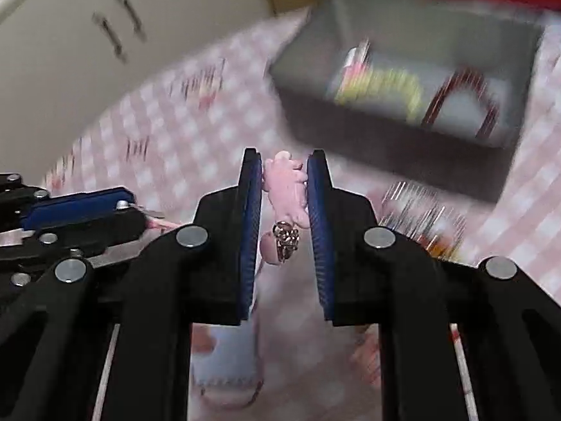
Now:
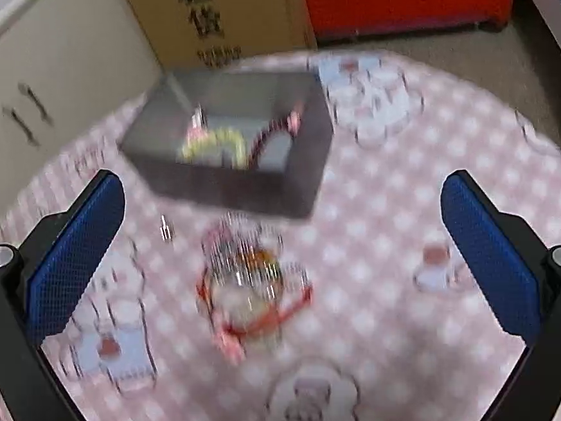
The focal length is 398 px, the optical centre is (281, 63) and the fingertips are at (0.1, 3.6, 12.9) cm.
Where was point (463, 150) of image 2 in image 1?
out of view
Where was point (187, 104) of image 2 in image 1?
[348, 35]
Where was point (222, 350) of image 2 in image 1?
[364, 366]
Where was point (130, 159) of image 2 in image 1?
[273, 90]
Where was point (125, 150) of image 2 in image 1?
[273, 78]
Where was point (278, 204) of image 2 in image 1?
[463, 181]
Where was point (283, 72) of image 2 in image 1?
[475, 16]
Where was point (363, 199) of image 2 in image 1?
[557, 190]
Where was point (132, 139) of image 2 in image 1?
[282, 66]
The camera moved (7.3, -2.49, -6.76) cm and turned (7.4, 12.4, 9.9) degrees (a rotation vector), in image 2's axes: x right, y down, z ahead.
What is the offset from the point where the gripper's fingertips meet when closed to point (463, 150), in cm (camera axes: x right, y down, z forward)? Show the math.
In image 1: out of view, so can't triangulate
Depth by eye ≈ 27.5 cm
Right of the camera ≈ 13.9 cm
Down from the camera ≈ 6.6 cm
From the fingertips = (right, down, depth) - fingertips = (13.9, 6.6, 27.5) - (0.1, 3.6, 12.9) = (13.8, 3.0, 14.6) cm
Between the fingers? no
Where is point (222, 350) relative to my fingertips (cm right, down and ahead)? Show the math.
In image 1: (364, 366)
Lens distortion: too large to triangulate
Depth by eye ≈ 20.4 cm
Right of the camera ≈ -3.8 cm
Down from the camera ≈ 18.4 cm
From the fingertips = (right, down, depth) - fingertips = (-3.8, 18.4, 20.4) - (0.1, 3.6, 12.9) = (-3.9, 14.8, 7.5) cm
Between the fingers? no
